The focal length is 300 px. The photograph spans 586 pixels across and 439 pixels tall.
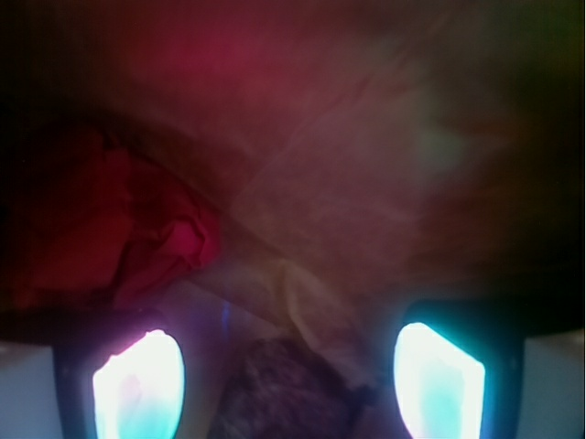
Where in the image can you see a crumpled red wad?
(120, 230)

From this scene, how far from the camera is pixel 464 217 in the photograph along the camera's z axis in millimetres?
90

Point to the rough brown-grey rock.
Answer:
[287,393]

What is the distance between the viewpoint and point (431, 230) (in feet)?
0.300
